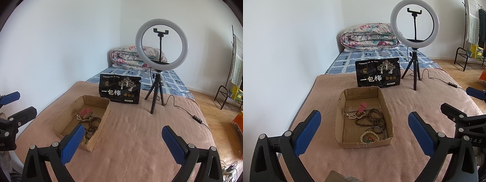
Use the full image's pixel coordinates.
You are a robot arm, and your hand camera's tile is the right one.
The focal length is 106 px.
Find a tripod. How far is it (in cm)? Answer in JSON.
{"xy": [415, 62], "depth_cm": 50.9}
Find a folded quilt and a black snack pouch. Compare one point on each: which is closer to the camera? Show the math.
Folded quilt: at (369, 36), depth ≈ 117.3 cm
Black snack pouch: at (378, 72), depth ≈ 54.8 cm
Depths: 54.8 < 117.3
Closer: black snack pouch
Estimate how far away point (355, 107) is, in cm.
44.5
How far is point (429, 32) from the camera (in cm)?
149.9
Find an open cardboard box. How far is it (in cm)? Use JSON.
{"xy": [339, 116], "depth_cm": 36.1}
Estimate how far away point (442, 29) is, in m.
1.417
